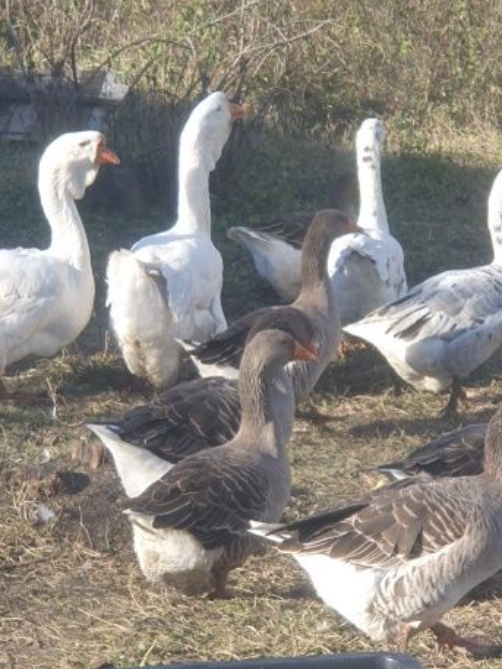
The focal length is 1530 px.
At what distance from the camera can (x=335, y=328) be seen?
7791 mm

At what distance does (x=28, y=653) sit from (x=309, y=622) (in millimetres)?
1011

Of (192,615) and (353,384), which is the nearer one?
(192,615)

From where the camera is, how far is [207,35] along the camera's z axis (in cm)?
1235

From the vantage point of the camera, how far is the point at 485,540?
16.4ft

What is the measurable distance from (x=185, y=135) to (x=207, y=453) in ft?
12.2

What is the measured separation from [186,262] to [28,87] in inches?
181

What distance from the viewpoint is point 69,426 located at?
7595 millimetres

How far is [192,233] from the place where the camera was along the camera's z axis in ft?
28.6

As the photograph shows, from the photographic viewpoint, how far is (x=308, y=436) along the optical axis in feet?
24.8

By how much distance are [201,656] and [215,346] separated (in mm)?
2468

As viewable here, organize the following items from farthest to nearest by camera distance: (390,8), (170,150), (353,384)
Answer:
(390,8), (170,150), (353,384)

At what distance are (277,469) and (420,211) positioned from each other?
5.91m

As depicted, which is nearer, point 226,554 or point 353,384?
point 226,554

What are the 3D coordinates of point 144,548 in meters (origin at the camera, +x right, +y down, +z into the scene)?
(-0.38, 0.77, 5.51)

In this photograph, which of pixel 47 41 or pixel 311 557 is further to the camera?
pixel 47 41

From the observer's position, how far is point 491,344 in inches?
312

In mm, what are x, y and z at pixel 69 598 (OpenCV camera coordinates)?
(-658, 956, 5575)

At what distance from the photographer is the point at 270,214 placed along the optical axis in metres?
11.2

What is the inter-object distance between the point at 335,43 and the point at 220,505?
8793 millimetres

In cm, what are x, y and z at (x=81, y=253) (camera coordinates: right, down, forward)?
(-90, -43, 815)

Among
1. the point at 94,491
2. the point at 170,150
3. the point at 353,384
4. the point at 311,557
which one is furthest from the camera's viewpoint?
the point at 170,150

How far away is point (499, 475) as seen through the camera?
5215mm
